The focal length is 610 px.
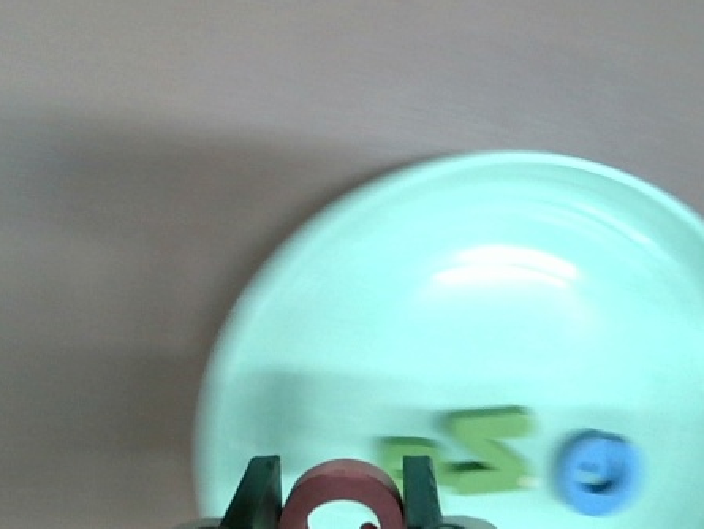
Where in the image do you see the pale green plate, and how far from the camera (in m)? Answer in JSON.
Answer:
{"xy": [503, 224], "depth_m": 0.203}

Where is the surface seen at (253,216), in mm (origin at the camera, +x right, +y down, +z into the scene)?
(-33, -16, 208)

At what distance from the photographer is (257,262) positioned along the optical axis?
0.691 ft

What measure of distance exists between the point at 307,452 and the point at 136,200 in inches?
4.07

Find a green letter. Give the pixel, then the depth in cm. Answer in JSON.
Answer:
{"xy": [480, 450], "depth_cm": 21.4}

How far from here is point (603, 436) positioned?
0.713ft

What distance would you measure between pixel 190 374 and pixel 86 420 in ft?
0.13

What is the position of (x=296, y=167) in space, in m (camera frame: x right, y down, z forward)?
(-0.018, -0.033, 0.207)

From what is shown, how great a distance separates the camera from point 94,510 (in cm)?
21.9

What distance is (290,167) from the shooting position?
0.21 meters

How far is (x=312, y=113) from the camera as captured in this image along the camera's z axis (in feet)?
0.67

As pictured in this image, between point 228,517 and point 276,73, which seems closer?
point 228,517

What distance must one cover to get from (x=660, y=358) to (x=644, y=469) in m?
0.04

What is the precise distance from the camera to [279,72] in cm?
20.2

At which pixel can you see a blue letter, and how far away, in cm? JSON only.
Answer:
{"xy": [598, 472], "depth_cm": 21.8}

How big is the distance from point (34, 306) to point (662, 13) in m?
0.24

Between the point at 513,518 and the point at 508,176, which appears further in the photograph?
the point at 513,518

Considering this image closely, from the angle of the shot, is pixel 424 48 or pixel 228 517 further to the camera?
pixel 424 48

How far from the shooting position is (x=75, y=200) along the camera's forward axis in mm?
205

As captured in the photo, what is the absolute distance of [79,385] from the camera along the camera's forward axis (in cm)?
21.3
